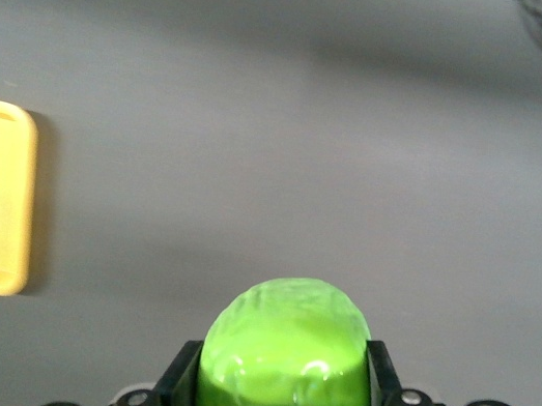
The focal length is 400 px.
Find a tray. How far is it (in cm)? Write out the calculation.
Position in the image: (2, 131)
Endpoints: (2, 103), (2, 294)
Span in pixels = 294 - 103 = 191 px
Physical span ≈ 26.6 cm
Distance = focal length * physical span / span in pixels = 400 * 26.6 / 191 = 55.7 cm
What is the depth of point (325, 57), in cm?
51.4
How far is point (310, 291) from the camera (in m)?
0.158
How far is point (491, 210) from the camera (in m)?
0.541
